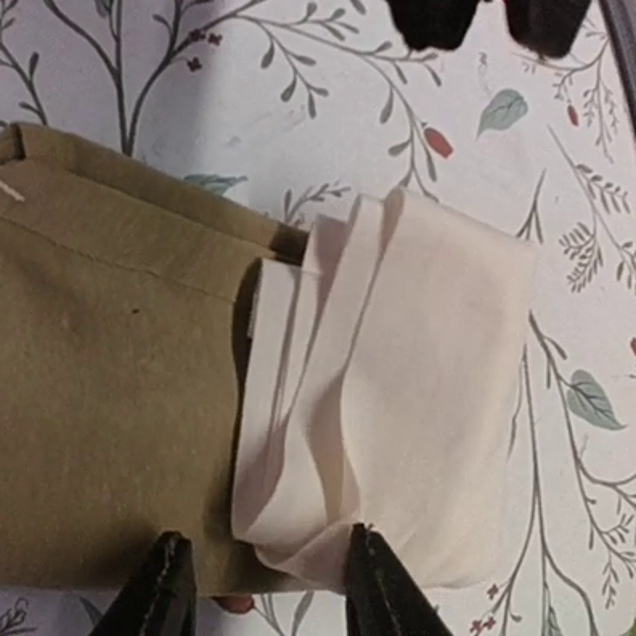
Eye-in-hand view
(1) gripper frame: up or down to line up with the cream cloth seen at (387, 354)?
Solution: Shift up.
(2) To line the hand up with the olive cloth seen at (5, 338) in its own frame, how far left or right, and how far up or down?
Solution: Move the gripper 5.2 cm left and 3.5 cm up.
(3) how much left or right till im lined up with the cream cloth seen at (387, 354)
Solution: 2.2 cm right, approximately.
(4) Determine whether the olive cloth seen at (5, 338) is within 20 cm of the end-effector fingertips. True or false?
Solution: True.
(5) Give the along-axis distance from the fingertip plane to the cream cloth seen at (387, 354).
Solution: 2.6 cm.
